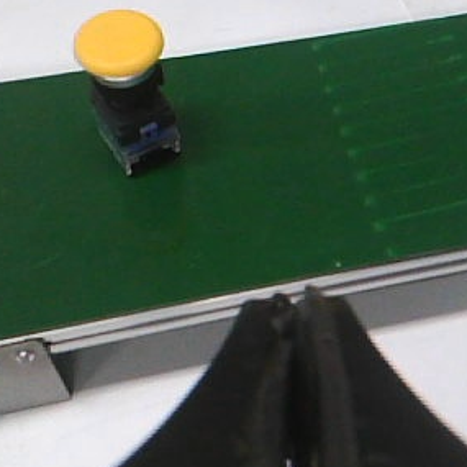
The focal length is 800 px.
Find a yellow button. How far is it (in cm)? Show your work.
Location: (118, 43)
Opposite edges: (74, 44), (163, 44)
Apparent size = 163 - 74 = 89 px
Physical size ~ 3.6 cm
Depth = focal length * physical size / apparent size = 800 * 3.6 / 89 = 32.4 cm
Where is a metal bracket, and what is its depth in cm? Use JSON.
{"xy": [17, 374], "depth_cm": 35.6}
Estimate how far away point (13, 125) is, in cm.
40.4
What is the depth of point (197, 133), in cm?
40.3
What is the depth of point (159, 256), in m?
0.36
